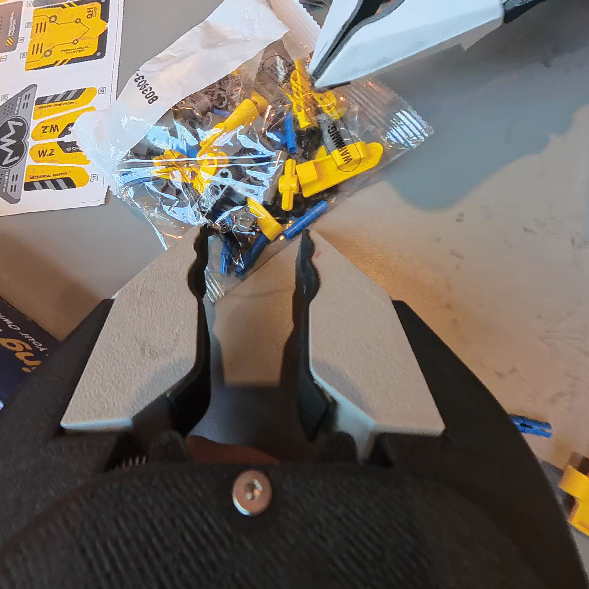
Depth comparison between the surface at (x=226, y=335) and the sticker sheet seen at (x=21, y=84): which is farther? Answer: The sticker sheet seen at (x=21, y=84) is the farther one.
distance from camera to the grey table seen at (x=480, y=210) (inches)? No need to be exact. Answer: Looks like 6 in.
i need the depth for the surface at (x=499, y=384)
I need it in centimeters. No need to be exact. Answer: Estimated at 14 cm.
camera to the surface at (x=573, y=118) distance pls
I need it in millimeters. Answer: Estimated at 160 mm.
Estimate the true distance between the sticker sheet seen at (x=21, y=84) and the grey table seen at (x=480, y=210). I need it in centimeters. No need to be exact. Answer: Roughly 27 cm.
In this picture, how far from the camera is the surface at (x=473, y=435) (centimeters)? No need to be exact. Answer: It's 7 cm away.
